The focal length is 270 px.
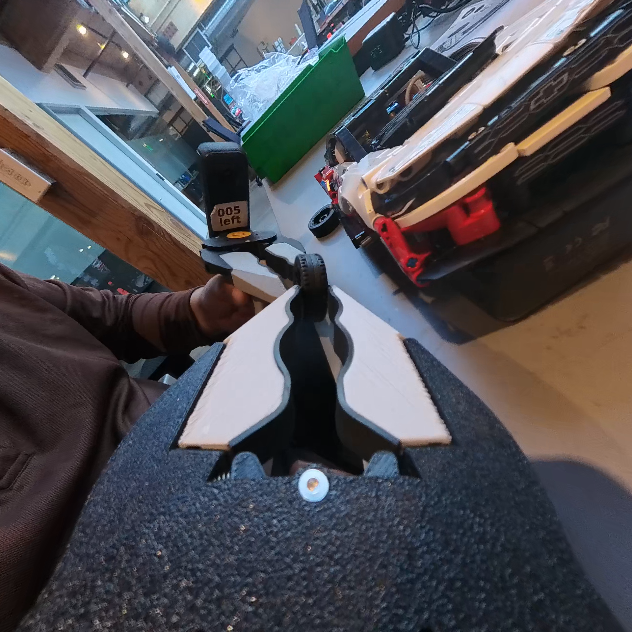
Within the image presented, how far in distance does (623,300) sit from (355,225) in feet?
0.505

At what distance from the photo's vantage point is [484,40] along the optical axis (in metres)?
0.105

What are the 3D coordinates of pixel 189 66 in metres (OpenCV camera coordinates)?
(-2.298, -4.509, 4.801)

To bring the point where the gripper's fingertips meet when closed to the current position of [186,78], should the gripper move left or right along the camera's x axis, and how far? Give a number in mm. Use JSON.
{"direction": "left", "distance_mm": 2287}

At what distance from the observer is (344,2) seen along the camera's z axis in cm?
304.2

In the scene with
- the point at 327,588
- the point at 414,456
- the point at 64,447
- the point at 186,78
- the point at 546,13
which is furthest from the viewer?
the point at 186,78

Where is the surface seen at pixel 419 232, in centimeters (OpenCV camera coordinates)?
(4.3, -3.4, 10.9)

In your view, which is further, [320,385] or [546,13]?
[320,385]

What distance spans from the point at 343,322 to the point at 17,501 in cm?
26.7

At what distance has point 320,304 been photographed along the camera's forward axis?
148mm

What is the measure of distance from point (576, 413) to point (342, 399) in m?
0.102

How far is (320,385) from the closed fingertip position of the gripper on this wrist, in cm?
7.9

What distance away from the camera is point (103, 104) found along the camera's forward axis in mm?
4492

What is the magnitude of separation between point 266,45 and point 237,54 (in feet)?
1.864

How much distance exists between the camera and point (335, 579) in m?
0.041

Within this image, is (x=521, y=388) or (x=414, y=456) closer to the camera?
(x=414, y=456)

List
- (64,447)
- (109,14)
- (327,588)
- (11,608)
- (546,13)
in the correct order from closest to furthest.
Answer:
1. (327,588)
2. (546,13)
3. (11,608)
4. (64,447)
5. (109,14)

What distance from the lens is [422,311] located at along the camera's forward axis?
17.6 cm

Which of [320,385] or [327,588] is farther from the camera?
[320,385]

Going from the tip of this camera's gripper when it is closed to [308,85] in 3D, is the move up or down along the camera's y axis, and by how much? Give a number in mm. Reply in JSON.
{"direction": "up", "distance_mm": 443}

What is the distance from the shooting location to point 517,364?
0.126 meters

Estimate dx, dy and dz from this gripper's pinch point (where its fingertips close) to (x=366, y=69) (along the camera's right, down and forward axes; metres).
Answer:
(0.130, -0.621, 0.531)

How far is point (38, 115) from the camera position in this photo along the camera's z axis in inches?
29.04

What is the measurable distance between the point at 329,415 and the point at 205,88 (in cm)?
654.5

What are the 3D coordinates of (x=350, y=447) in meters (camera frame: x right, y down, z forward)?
(0.010, 0.037, 0.075)

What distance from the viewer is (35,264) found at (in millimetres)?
3088

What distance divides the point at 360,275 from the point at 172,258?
2.951 ft
